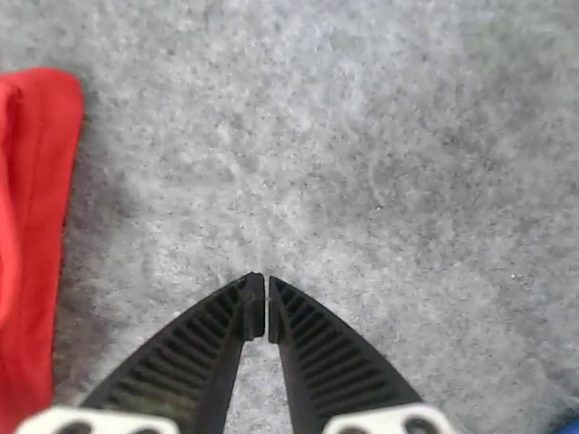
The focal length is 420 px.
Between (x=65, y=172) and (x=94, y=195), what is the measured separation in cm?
1.2

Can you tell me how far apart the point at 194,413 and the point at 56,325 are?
4.44 inches

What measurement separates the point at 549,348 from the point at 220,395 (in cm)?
14.1

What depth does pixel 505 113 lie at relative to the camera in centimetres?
13.4

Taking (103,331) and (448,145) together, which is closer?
(448,145)

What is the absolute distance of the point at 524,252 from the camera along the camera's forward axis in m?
0.153

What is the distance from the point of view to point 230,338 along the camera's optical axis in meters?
0.106

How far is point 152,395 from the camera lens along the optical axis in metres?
0.082

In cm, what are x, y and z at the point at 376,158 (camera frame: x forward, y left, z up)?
(13.9, -2.9, 1.9)

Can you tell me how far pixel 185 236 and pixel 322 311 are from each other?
2.42 inches

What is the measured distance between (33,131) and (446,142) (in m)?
0.127

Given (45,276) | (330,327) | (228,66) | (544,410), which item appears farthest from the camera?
(544,410)

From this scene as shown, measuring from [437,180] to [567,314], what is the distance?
0.259ft

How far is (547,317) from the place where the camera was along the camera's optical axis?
16.4cm

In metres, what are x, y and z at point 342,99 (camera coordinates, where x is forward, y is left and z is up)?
(0.132, -0.017, 0.037)

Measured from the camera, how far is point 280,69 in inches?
5.08

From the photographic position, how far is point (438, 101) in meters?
0.132

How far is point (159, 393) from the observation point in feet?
0.273

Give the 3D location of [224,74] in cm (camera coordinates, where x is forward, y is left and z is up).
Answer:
(13.0, 2.0, 4.3)

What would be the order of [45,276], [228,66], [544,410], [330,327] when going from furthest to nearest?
[544,410] > [45,276] > [228,66] > [330,327]

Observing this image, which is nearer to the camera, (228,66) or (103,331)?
(228,66)

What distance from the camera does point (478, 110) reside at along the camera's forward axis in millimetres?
133
